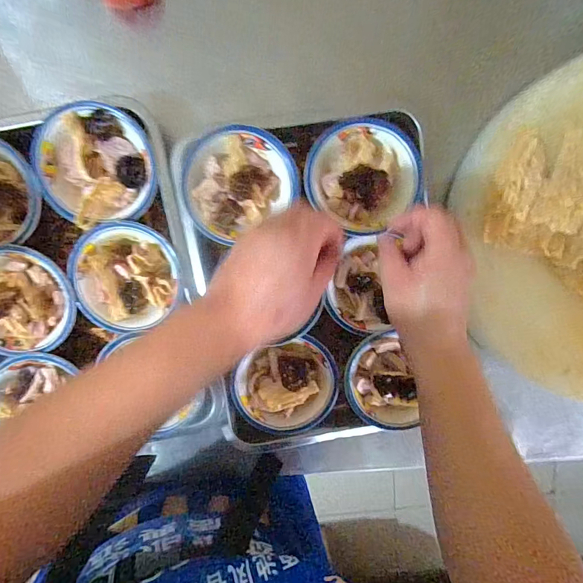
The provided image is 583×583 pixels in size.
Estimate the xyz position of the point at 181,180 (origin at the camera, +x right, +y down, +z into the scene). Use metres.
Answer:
(-0.120, -0.121, 0.414)

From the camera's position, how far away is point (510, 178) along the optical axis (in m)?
0.41

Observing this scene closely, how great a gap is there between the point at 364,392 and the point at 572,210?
303 mm

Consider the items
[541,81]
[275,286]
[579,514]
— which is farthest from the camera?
[579,514]

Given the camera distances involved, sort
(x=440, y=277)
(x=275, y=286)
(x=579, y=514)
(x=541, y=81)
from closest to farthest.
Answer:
(x=275, y=286)
(x=440, y=277)
(x=541, y=81)
(x=579, y=514)

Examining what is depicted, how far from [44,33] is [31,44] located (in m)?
0.02

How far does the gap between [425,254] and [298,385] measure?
225 mm

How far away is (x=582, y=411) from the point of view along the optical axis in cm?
52.1

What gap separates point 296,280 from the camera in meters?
0.28

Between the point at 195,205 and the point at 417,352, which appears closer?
the point at 417,352

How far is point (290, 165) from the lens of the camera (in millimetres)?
424

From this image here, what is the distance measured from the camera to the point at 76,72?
17.10 inches

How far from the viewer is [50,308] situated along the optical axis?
439mm

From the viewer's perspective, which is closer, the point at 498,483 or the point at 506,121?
the point at 498,483

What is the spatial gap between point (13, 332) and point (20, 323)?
0.046 feet

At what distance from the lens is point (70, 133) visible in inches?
15.80

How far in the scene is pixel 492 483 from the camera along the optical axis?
12.78 inches

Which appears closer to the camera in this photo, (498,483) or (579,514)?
(498,483)

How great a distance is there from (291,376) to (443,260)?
0.23 m

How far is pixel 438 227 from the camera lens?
31.5cm

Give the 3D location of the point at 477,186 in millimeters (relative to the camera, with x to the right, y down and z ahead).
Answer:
(210, -119, 427)

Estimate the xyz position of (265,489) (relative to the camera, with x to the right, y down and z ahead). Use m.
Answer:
(-0.033, 0.255, 0.488)

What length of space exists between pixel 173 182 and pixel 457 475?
40.4 centimetres
